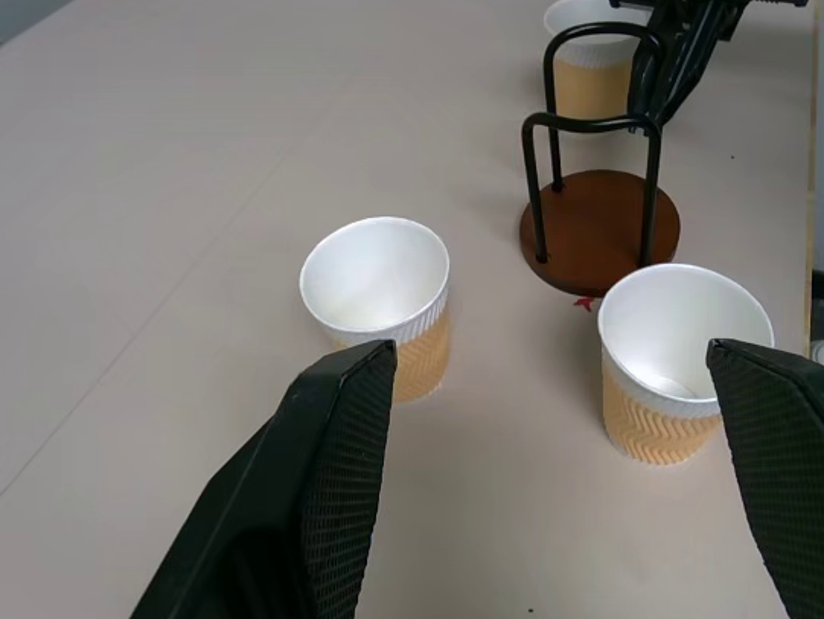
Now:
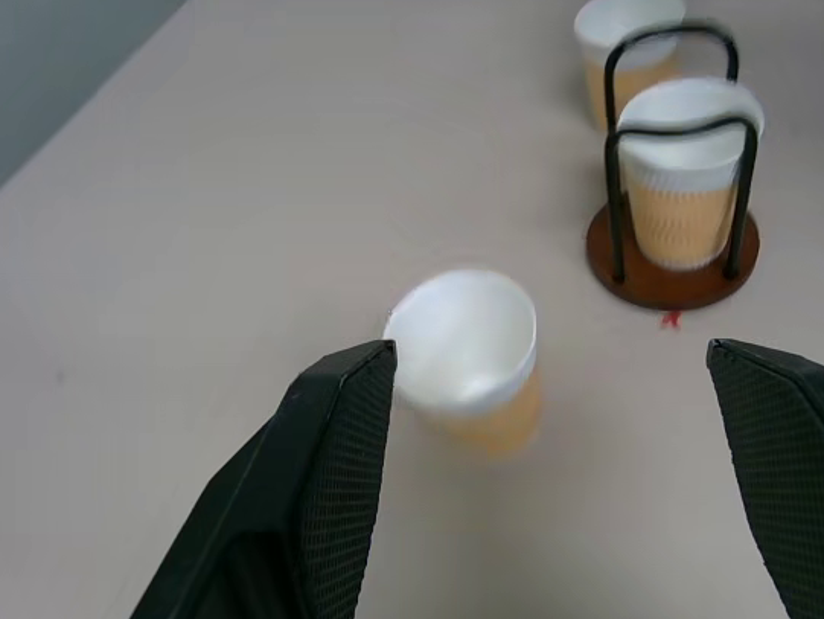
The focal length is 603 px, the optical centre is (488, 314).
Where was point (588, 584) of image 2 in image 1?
[462, 523]
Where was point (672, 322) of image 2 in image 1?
[585, 305]
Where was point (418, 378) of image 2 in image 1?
[335, 311]
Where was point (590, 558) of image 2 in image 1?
[468, 501]
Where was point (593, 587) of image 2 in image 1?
[465, 526]
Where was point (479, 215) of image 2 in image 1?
[423, 185]
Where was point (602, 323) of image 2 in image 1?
[520, 297]
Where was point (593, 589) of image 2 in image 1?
[465, 528]
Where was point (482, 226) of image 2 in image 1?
[424, 195]
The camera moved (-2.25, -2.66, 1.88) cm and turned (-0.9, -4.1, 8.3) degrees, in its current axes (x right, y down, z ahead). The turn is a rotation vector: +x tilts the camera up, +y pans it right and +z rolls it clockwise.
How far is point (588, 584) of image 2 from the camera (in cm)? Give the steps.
In image 1: (462, 523)
Lens distortion: small
Without the rotation = (462, 523) rotated by (0.9, 4.1, -8.3) degrees = (535, 511)
Disparity in y = 511 - 584 = -73 px
Pixels from centre = 511 - 314 = 197 px
Depth = (focal length * move down - pixels from centre * move ahead) / disparity = (603 * (-2.66) - 197 * 1.88) / (-73) = (-1603.98 - 370.36) / (-73) = -1974.34 / (-73) = 27.0 cm
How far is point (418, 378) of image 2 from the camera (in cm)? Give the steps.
In image 1: (335, 311)
Lens distortion: small
Without the rotation = (335, 311) rotated by (0.9, 4.1, -8.3) degrees = (381, 320)
Disparity in y = 320 - 378 = -58 px
Pixels from centre = 320 - 314 = 6 px
Depth = (focal length * move down - pixels from centre * move ahead) / disparity = (603 * (-2.66) - 6 * 1.88) / (-58) = (-1603.98 - 11.28) / (-58) = -1615.26 / (-58) = 27.8 cm
